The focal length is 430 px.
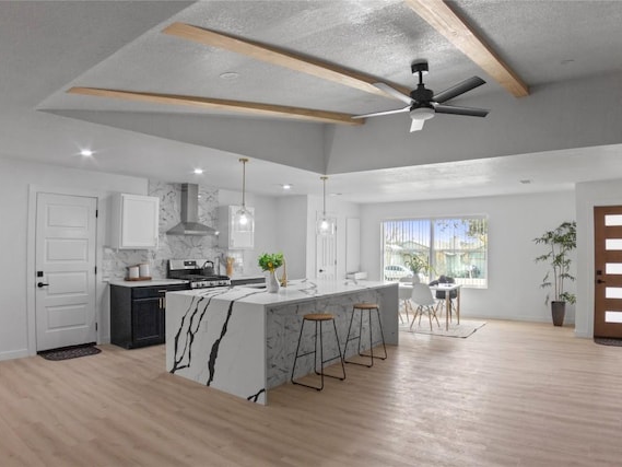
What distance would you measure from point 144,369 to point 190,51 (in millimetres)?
3616

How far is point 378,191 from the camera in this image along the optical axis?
26.2 ft

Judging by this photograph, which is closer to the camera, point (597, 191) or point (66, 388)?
point (66, 388)

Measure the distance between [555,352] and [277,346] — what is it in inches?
152

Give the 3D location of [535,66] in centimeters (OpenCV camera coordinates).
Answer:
(198, -148, 374)

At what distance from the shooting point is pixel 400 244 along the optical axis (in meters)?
9.95

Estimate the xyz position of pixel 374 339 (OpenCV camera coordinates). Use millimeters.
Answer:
(906, 1509, 6091)

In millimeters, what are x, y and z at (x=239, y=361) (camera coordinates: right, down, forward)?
(-679, 1227, 4149)

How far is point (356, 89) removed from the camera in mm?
4124

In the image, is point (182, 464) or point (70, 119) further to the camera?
point (70, 119)

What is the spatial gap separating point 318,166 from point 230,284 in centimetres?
255

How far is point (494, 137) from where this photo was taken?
4.58 m

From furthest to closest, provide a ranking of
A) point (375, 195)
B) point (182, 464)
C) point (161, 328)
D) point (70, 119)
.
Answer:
point (375, 195), point (161, 328), point (70, 119), point (182, 464)

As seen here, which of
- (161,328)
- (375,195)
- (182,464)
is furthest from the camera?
(375,195)

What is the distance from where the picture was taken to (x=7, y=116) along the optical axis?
3.73m

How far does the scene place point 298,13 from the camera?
103 inches

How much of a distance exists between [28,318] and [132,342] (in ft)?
4.27

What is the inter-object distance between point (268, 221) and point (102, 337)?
147 inches

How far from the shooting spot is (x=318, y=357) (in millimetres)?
4984

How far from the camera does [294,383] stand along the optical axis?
4.46 m

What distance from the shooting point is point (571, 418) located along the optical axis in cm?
346

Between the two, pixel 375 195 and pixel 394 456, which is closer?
pixel 394 456

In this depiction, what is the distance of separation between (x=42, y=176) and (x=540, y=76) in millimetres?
6030
